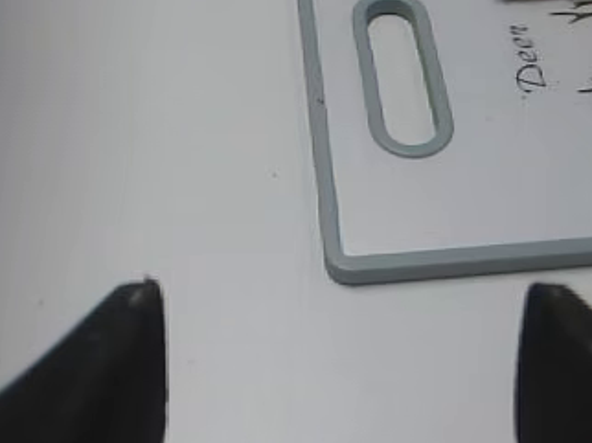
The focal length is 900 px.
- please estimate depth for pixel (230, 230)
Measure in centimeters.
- 39.8 cm
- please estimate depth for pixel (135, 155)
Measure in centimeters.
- 42.3 cm
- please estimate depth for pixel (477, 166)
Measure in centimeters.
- 40.8 cm
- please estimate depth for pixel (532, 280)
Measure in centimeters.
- 38.0 cm
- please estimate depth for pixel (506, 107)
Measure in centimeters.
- 42.5 cm
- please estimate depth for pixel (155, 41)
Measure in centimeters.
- 46.2 cm
